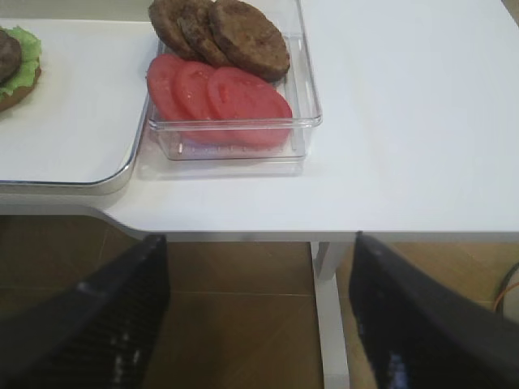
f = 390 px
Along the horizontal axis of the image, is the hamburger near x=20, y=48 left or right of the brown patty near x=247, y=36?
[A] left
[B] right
[A]
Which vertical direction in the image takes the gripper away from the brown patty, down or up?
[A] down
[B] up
[A]
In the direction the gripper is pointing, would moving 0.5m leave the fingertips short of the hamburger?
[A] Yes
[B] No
[B]
